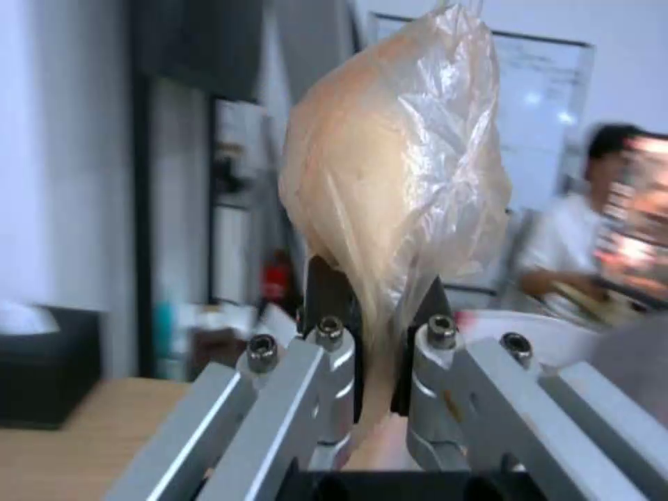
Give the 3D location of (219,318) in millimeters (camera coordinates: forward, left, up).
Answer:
(1049, 358, -154)

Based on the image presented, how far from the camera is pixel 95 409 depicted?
52.9cm

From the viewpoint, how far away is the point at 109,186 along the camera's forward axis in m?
0.704

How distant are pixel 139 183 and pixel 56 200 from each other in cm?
13.8

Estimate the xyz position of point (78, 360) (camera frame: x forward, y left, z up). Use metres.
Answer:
(0.513, 0.392, -0.124)

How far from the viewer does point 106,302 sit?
735mm

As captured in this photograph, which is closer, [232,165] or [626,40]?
[232,165]

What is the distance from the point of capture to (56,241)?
1.895 ft

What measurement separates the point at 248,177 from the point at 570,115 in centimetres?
255.8

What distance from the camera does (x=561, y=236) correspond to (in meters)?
1.662

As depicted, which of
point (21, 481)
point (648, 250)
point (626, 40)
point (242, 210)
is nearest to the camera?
point (21, 481)

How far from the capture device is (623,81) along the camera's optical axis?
2.618 meters

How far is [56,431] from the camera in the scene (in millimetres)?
486

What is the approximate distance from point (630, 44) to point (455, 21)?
11.461 feet

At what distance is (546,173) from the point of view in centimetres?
281.9

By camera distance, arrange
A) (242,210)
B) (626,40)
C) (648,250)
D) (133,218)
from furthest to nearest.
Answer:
(626,40)
(242,210)
(648,250)
(133,218)

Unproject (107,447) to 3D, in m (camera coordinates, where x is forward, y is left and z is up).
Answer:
(0.478, 0.324, -0.208)

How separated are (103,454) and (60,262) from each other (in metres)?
0.284

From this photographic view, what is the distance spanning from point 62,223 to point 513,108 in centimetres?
293.2

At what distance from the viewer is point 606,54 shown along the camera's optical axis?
2.581 meters

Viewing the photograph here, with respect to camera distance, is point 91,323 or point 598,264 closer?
point 91,323

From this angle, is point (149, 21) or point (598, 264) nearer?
point (149, 21)

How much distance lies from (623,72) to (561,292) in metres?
2.085
